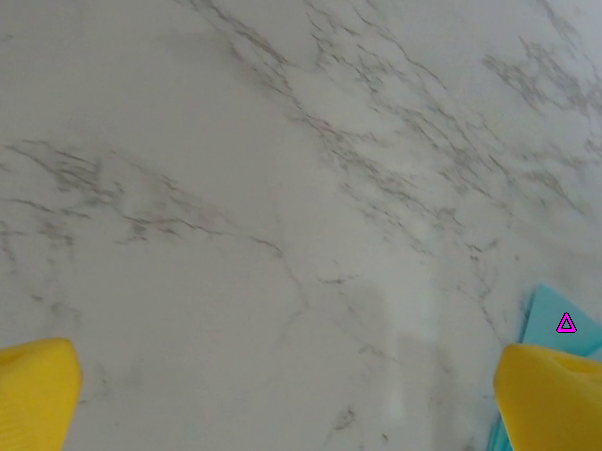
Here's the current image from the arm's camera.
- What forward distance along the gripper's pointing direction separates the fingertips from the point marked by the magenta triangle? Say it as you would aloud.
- fifteen centimetres
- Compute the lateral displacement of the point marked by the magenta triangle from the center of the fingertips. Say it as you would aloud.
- right by nineteen centimetres
